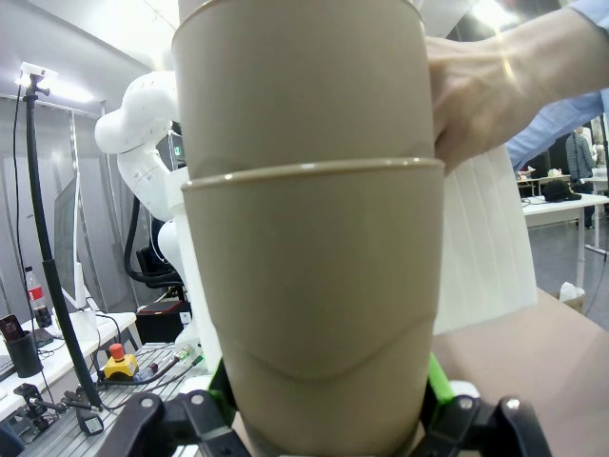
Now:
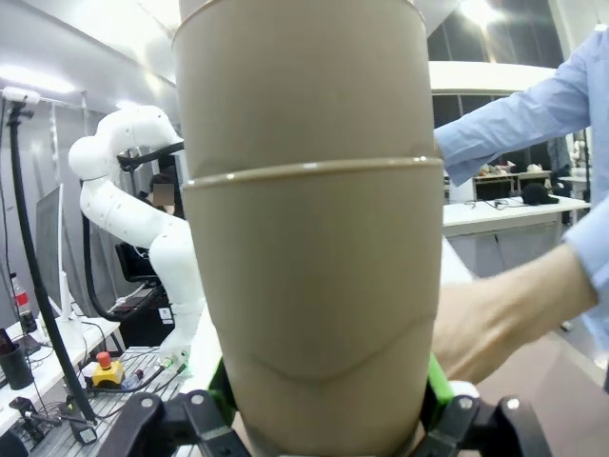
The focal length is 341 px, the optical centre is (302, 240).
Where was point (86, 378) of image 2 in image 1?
[98, 371]
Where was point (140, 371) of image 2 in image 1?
[155, 365]
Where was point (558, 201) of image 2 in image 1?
[580, 197]
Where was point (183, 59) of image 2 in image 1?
on the gripper
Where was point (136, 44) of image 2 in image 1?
[153, 52]
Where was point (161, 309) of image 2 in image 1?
[181, 313]
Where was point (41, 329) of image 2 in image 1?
[55, 323]
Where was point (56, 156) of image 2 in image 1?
[76, 164]
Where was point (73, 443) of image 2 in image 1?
[78, 433]
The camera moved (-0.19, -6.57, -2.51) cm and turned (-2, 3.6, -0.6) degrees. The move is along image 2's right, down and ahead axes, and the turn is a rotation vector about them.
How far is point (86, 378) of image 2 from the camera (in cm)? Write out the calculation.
Match in image 1: (98, 371)
Lens distortion: too large to triangulate
Depth by eye ≈ 81.9 cm
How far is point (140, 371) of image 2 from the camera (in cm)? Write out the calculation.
Match in image 1: (155, 365)
Lens distortion: too large to triangulate
Depth by eye ≈ 86.4 cm
